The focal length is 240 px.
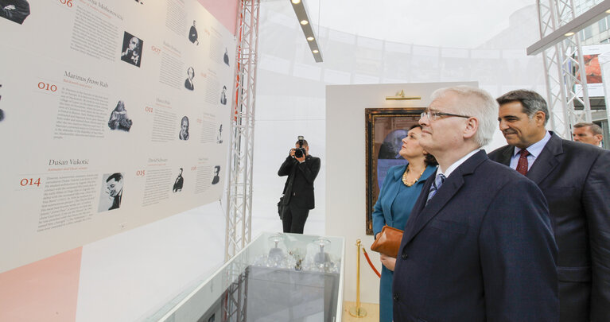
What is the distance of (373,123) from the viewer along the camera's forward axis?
3.43 meters

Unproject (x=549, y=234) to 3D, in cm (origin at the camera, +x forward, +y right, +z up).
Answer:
(79, 80, -24)

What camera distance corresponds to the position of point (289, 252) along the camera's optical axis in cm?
233

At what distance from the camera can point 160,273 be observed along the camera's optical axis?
3.05m

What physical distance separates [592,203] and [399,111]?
2.32m

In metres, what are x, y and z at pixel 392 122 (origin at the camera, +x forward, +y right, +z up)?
(3.41, 1.24, 0.54)

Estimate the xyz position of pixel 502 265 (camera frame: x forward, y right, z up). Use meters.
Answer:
(0.79, 0.65, -0.34)

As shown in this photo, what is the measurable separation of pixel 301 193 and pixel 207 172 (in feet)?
4.75

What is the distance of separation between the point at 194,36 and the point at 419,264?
2.98m

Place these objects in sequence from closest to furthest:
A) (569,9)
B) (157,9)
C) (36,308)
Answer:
1. (36,308)
2. (157,9)
3. (569,9)

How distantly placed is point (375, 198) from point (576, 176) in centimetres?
211

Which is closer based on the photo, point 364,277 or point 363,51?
point 364,277

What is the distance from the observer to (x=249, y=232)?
4066 millimetres

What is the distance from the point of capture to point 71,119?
152 cm

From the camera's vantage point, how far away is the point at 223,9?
3.60 metres

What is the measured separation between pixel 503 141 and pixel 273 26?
19.1 ft

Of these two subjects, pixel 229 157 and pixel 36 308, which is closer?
pixel 36 308

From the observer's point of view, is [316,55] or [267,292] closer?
[267,292]

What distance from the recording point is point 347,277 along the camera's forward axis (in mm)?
3414

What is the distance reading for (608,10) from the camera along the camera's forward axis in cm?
248

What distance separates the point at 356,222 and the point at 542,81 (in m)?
6.06

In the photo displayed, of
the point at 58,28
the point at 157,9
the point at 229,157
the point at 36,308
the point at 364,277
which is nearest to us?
the point at 58,28

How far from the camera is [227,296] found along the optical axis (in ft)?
5.39
